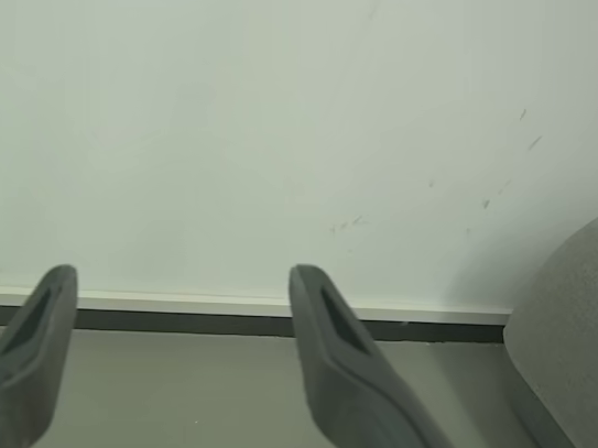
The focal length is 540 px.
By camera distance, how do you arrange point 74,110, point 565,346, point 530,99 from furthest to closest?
point 530,99 > point 565,346 > point 74,110

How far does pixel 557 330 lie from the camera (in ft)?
2.24

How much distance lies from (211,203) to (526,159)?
16.54 inches

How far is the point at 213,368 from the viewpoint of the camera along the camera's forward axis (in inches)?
29.19

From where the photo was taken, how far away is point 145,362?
0.72 meters

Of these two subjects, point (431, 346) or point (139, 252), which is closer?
point (139, 252)

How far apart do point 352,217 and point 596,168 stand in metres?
0.34

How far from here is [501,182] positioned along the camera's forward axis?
31.18 inches

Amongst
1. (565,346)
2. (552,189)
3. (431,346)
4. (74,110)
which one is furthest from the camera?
(431,346)

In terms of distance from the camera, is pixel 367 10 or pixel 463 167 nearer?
pixel 367 10

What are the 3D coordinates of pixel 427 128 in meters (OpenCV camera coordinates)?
(0.157, -0.118, 0.723)

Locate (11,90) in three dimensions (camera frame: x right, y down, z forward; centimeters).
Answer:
(-32.0, -15.4, 55.9)

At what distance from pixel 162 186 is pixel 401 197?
321 mm

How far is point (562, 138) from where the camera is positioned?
78.1cm

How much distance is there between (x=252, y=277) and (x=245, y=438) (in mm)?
225

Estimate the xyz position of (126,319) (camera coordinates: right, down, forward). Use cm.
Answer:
(-25.0, 14.1, 74.6)

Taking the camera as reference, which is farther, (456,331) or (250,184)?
(456,331)

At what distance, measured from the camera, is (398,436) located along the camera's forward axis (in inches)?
3.07

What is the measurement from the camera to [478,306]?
0.90 metres

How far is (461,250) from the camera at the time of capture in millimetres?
834

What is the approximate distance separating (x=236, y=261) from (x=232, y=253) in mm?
14

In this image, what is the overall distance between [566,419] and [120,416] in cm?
52.1

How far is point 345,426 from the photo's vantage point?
8.6 centimetres
